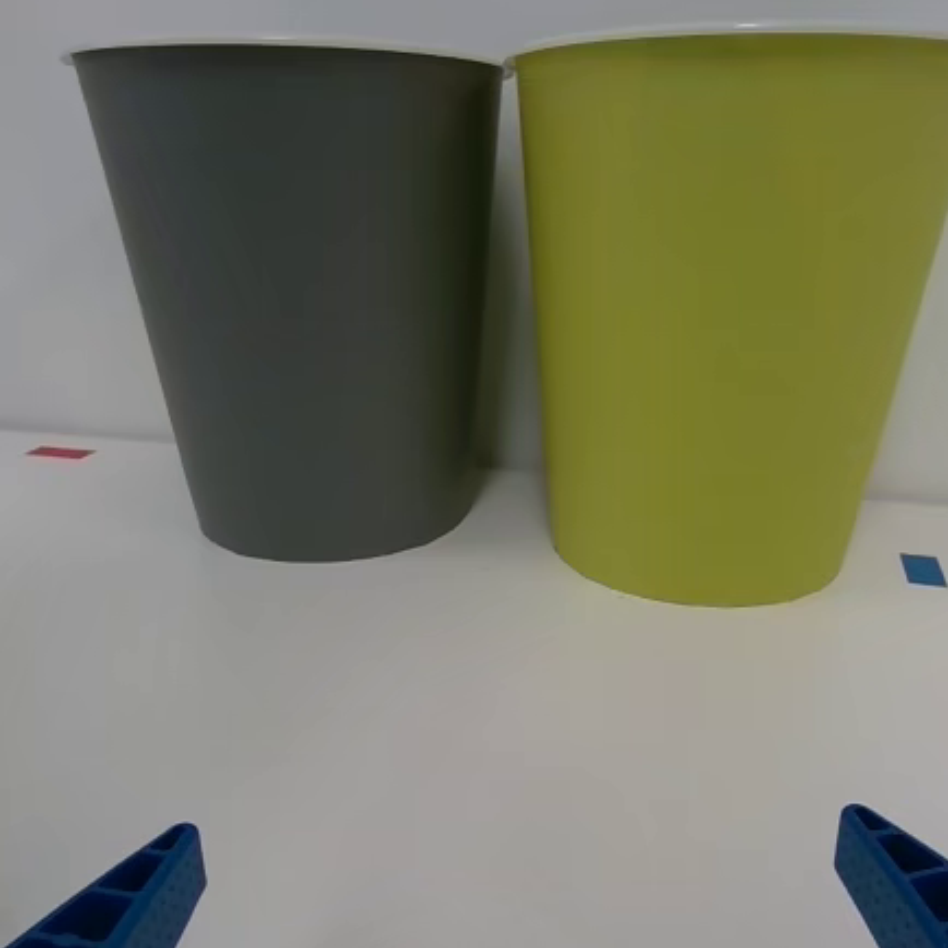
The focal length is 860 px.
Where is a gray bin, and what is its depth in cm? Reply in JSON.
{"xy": [311, 276], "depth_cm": 36.8}
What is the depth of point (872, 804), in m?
0.282
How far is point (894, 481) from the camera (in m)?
0.533
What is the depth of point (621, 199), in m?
0.327
